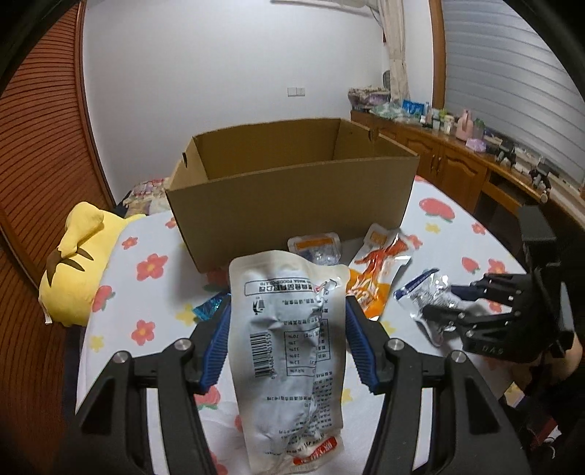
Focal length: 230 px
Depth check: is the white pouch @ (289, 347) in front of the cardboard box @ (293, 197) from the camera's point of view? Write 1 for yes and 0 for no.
1
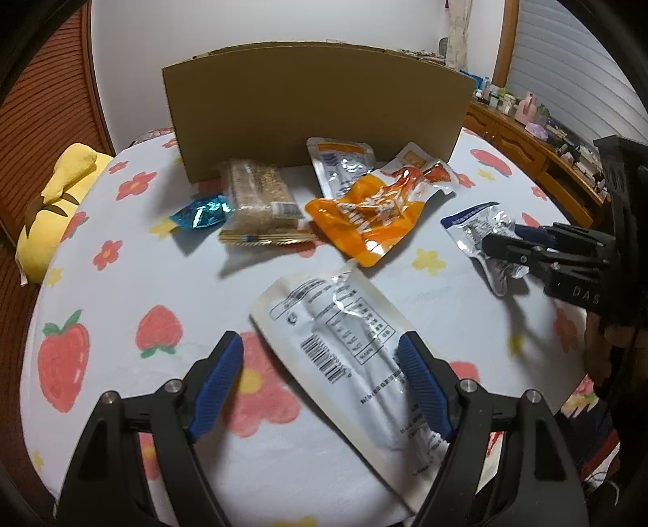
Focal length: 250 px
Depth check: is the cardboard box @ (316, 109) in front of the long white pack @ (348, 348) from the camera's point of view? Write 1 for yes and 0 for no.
0
